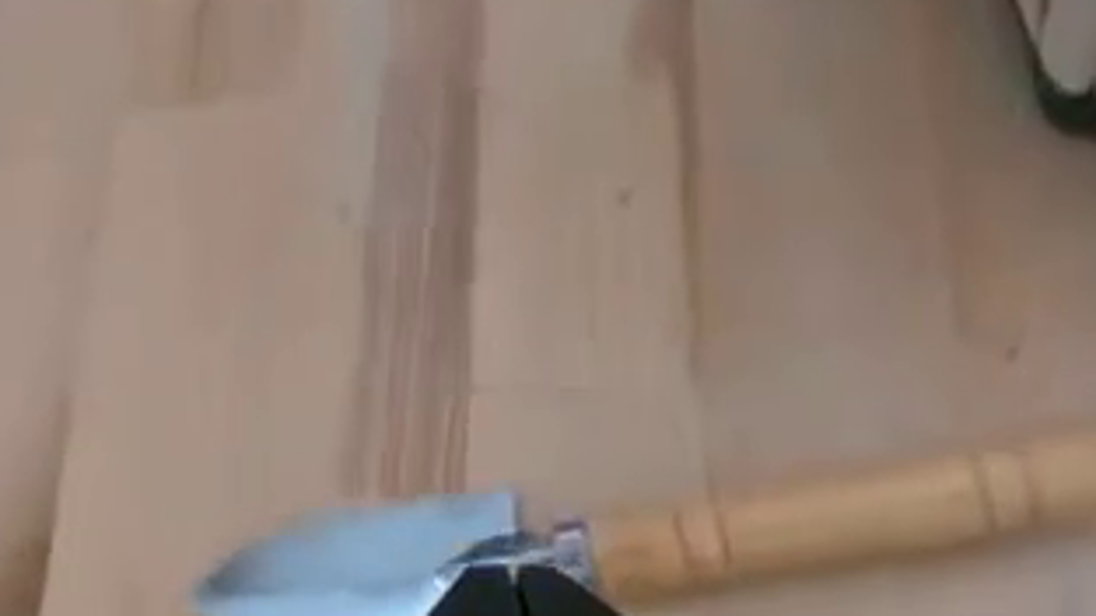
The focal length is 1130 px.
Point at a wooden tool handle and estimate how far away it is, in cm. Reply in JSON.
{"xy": [884, 512], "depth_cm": 19.0}
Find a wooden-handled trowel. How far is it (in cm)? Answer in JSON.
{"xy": [323, 596], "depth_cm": 22.6}
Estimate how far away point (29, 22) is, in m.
0.302
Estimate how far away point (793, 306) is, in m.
0.223
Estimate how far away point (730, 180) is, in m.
0.234
